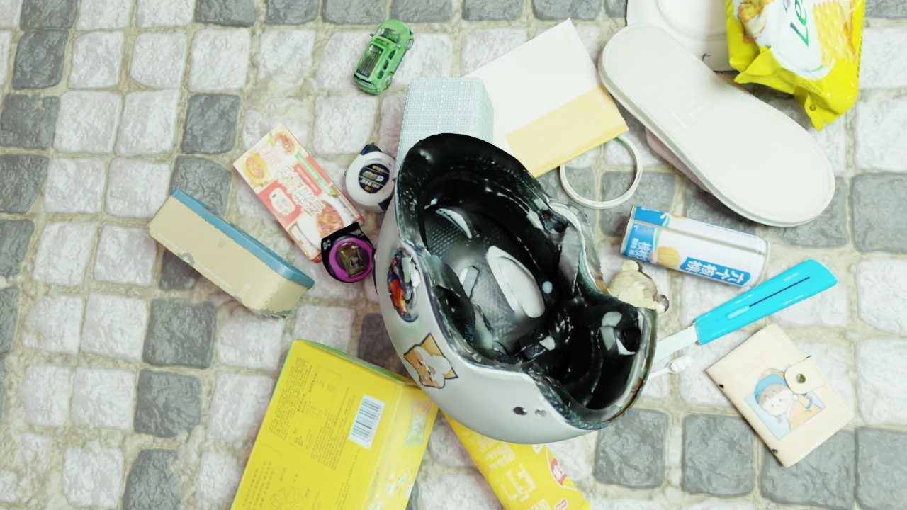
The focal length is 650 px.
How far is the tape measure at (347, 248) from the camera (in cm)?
69.6
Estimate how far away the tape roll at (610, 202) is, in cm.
69.6
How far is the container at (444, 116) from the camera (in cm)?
67.6
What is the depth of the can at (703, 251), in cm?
64.9
